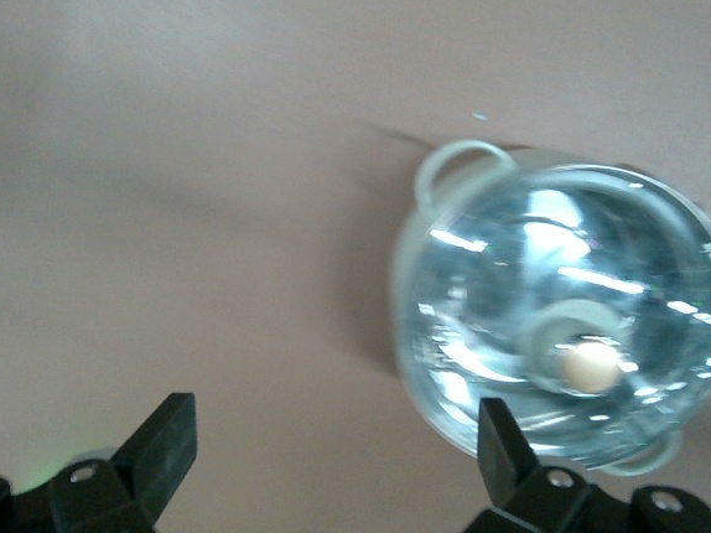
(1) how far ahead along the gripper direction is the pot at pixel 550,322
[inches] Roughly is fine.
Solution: about 6 inches
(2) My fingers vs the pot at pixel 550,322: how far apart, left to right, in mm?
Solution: right 128 millimeters
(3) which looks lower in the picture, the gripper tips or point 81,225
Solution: the gripper tips
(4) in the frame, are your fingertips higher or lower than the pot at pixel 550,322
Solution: lower
